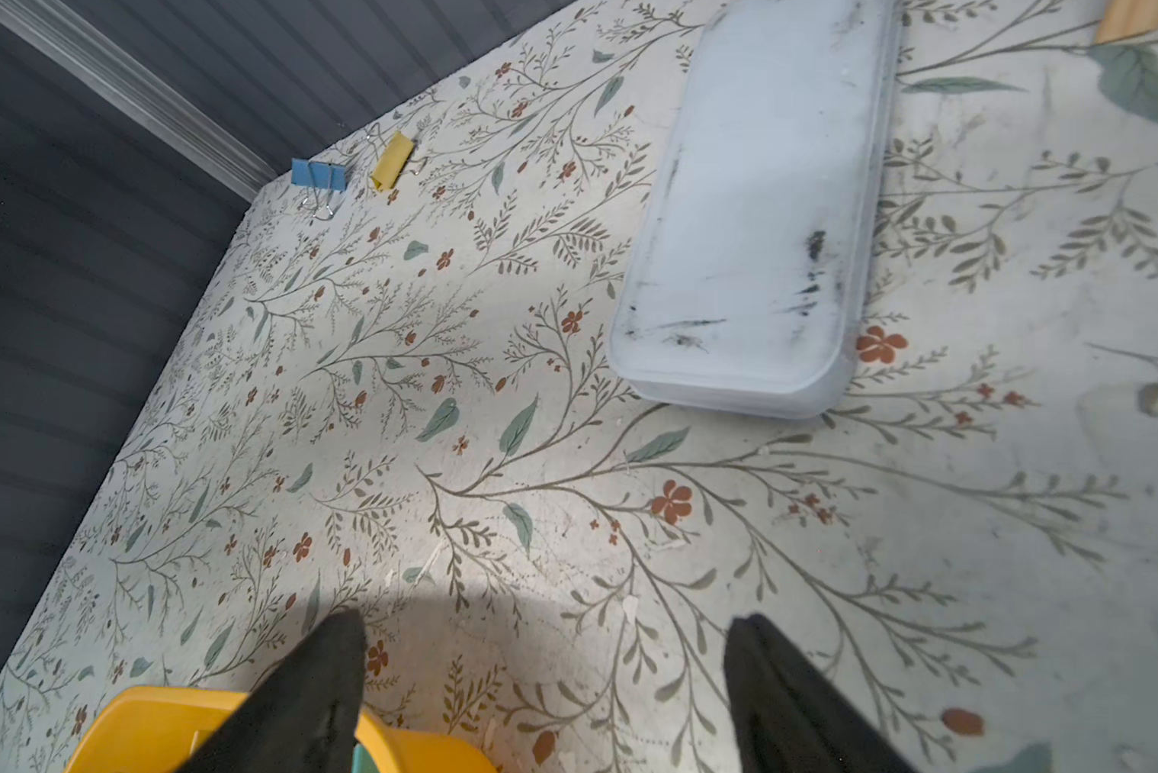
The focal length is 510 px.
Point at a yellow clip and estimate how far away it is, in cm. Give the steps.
Pixel: (391, 159)
Edges: (377, 189), (405, 136)
Size in the image = √((405 - 377)² + (189 - 136)²) = 60 px
Physical size ≈ 5.4 cm
Depth = focal length · physical size / size in the image = 510 · 5.4 / 60 = 45.9 cm
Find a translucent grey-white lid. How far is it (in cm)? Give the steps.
Pixel: (759, 201)
Edges: (663, 156), (880, 193)
Size in the image = √((880 - 663)² + (193 - 156)²) = 220 px
Physical size ≈ 9.0 cm
Depth = focal length · physical size / size in the image = 510 · 9.0 / 220 = 20.9 cm
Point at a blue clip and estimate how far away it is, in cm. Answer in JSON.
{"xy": [317, 175], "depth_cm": 53.6}
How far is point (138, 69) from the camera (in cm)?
66.5
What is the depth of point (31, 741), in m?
0.420
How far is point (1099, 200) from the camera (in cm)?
16.1
